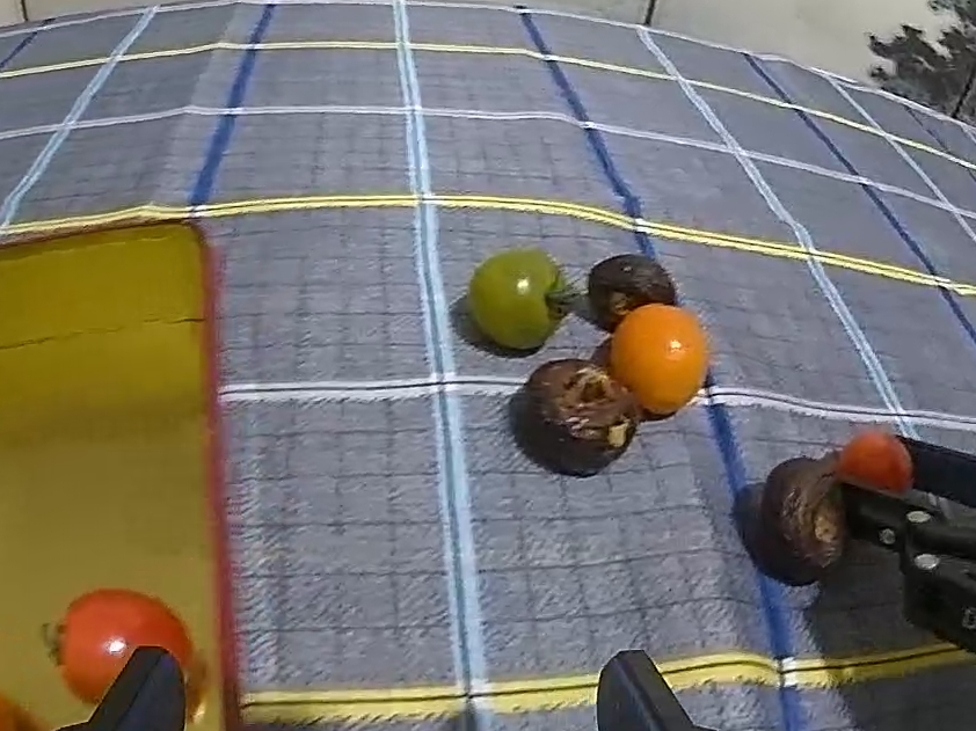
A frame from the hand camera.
**With col = int(2 * x / width), which index would the red fruit at (97, 634) get, column 1 or column 0?**
column 0

**From the middle of the image, which direction, left or right, should a sideways sweep go so that it meets the red fruit at (97, 634) on its way to the border?**
left

**If the dark brown round fruit at (800, 540) were shoved straight away from the green fruit at (516, 289), which way would it slide in the camera's view, left or right?**
right

**If paper is unrolled rightward across the image from beyond both, which of the dark brown round fruit at (800, 540) or the green fruit at (516, 289) vanishes under it second?**
the dark brown round fruit

